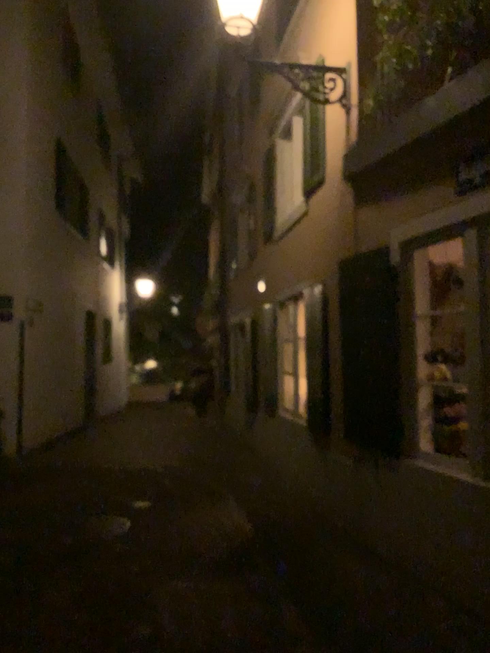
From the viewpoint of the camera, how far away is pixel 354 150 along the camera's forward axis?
439 cm

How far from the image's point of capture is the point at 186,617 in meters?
3.36

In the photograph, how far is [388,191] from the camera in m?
4.09

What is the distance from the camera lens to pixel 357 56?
459cm

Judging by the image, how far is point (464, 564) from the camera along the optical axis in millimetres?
3252

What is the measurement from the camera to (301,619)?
3.29m

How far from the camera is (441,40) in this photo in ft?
10.5

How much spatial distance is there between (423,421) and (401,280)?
101cm

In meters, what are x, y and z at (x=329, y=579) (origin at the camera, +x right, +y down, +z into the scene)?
(0.59, 1.79, 3.82)

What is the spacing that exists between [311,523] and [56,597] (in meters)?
2.25

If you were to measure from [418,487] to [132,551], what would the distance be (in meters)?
2.38

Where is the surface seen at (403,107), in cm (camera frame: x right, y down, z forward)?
(109, -146, 381)

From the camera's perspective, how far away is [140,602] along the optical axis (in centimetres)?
357

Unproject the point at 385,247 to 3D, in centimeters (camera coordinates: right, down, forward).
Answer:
(106, -54, 416)

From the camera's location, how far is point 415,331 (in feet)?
13.0

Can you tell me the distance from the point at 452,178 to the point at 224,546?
3.33 meters
